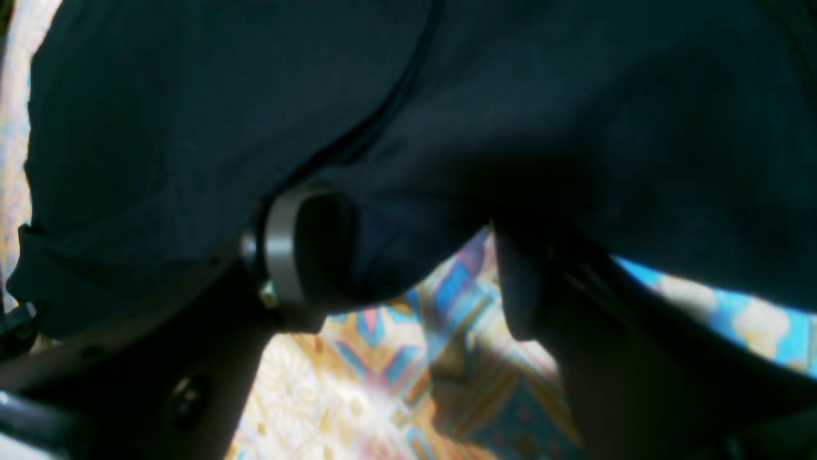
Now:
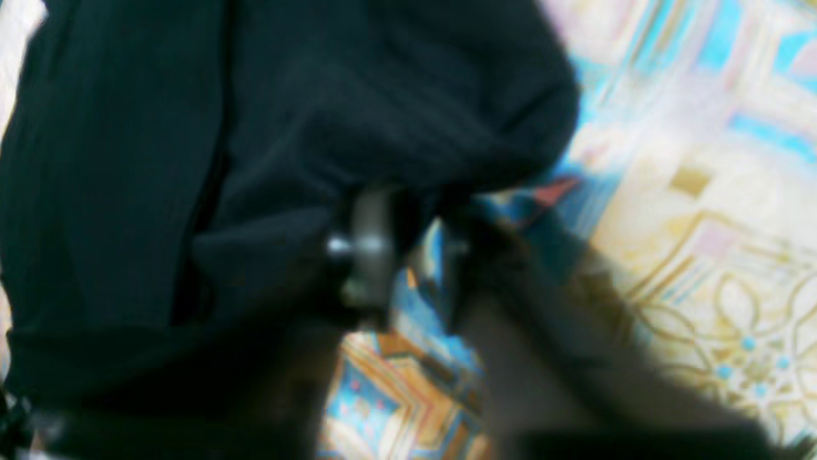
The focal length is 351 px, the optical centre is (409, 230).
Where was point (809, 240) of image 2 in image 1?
out of view
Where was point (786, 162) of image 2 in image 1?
out of view
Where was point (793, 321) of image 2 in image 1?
out of view
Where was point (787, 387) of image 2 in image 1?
out of view
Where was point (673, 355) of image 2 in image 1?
out of view
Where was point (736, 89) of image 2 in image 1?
out of view
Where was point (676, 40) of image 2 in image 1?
out of view
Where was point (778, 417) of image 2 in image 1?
out of view
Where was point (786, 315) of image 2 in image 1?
out of view
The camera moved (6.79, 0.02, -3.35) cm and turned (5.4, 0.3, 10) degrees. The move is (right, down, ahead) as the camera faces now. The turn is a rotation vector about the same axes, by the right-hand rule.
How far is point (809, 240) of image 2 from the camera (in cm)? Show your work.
Match in image 1: out of view, so can't triangulate
Estimated depth: about 7.3 cm
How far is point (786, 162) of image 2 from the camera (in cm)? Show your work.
Match in image 1: out of view, so can't triangulate
Estimated depth: about 7.4 cm
